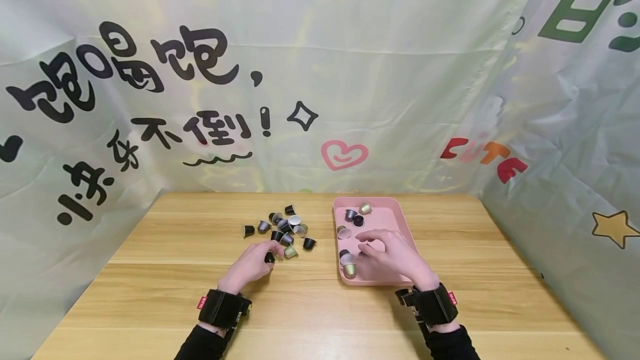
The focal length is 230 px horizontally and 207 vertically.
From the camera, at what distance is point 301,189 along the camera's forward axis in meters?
0.759

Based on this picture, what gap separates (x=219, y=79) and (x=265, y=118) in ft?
0.405

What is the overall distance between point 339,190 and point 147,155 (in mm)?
554

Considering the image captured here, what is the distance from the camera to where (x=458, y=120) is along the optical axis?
55.0 centimetres

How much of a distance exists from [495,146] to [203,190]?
86.2 cm

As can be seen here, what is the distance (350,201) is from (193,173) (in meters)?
0.475

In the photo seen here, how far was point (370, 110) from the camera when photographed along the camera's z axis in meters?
0.519

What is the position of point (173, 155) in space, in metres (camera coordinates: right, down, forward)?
(-0.390, -0.075, 0.639)

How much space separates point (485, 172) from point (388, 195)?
0.278 metres

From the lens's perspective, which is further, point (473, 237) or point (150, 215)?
point (150, 215)

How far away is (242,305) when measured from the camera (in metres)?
0.403

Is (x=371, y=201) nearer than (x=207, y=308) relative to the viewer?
No

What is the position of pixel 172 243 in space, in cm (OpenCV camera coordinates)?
(-36.6, 18.1, 59.9)

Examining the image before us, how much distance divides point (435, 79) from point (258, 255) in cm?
52.2

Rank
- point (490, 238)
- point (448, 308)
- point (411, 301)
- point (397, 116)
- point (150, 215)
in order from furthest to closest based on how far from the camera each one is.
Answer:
point (150, 215)
point (490, 238)
point (397, 116)
point (411, 301)
point (448, 308)

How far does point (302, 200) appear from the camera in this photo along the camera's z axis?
2.403ft

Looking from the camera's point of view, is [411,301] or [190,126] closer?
[411,301]

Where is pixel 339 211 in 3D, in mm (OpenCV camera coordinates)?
(69, 101, 678)

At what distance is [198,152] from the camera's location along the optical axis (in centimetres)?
62.2

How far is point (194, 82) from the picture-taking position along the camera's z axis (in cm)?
48.1

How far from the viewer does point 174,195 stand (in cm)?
75.3

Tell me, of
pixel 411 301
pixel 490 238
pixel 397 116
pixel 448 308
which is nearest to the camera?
pixel 448 308

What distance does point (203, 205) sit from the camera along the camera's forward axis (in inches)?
28.44
